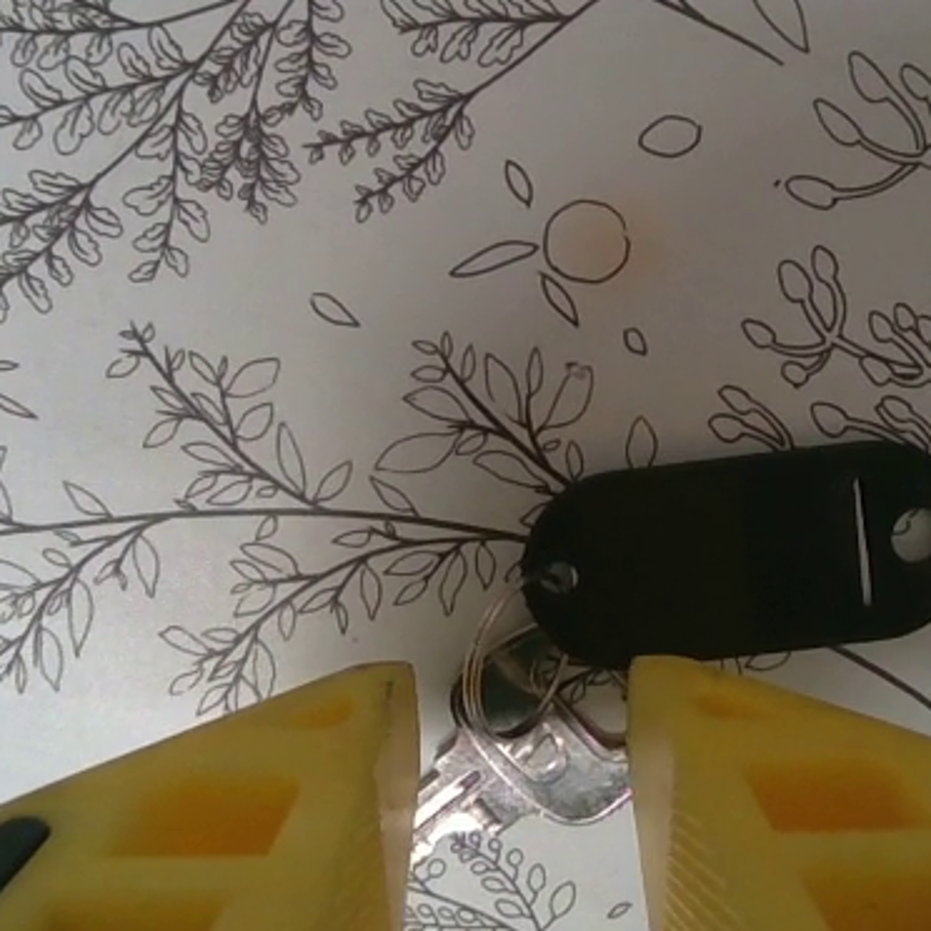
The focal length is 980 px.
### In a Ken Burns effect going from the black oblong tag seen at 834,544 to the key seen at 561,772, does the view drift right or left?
left

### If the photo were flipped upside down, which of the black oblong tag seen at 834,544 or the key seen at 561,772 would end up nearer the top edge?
the key

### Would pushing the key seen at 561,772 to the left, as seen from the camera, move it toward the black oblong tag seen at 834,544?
no

